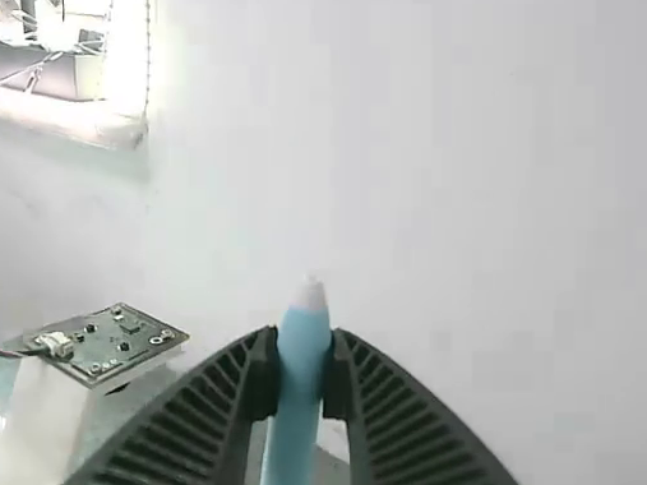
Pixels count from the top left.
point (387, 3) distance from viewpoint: 16.4 in
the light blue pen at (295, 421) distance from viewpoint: 5.0 in
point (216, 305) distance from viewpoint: 23.1 in
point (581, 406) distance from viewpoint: 16.5 in
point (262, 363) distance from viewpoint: 4.5 in
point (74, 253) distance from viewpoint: 27.4 in
